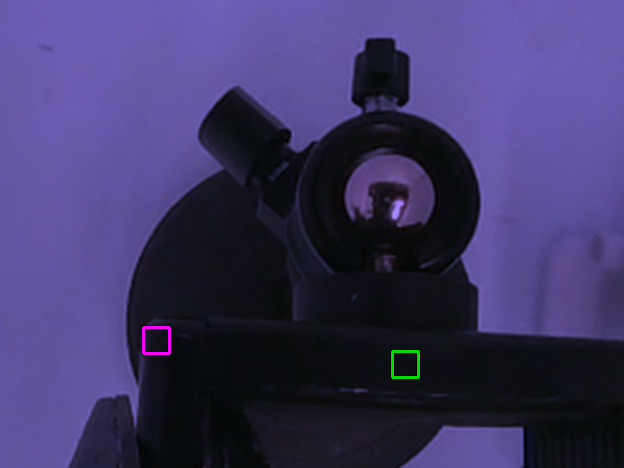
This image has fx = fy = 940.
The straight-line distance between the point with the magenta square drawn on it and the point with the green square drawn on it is 1.3 inches.
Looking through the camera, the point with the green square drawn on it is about 5.0 inches away.
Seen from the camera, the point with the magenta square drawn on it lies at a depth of 4.9 inches.
